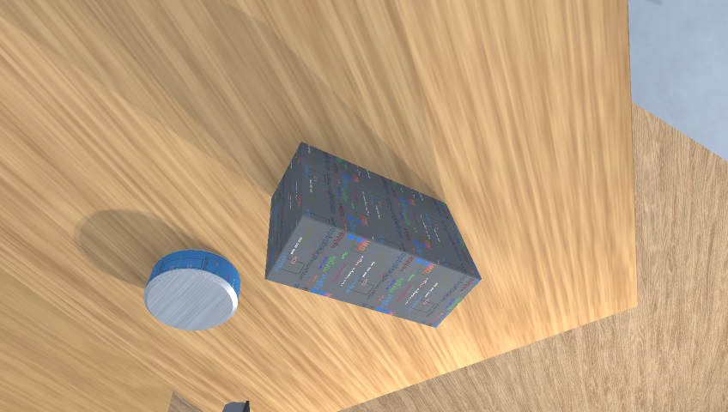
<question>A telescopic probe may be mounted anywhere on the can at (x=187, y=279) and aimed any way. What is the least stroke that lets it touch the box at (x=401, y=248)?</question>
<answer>83 mm</answer>
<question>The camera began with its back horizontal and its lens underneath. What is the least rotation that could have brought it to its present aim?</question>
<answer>37°</answer>
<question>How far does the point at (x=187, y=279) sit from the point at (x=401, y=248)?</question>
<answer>205 mm</answer>
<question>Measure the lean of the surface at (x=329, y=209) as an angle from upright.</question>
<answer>0°</answer>
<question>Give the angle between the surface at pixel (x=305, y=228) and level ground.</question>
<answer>0°</answer>
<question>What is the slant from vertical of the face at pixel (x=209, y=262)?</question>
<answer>0°</answer>
